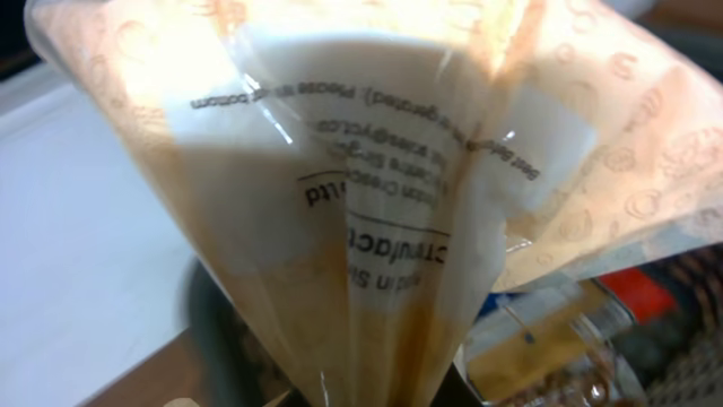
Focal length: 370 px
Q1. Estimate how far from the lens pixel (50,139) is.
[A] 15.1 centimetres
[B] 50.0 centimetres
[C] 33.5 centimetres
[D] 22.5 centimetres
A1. [C] 33.5 centimetres

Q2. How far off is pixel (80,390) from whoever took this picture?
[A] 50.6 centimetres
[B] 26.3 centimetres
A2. [A] 50.6 centimetres

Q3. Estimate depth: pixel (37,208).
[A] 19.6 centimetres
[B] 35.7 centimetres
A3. [B] 35.7 centimetres

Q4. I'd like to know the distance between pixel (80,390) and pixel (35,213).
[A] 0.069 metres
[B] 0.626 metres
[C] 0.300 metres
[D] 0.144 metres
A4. [C] 0.300 metres

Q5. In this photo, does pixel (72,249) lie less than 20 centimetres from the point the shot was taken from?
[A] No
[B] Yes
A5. [A] No

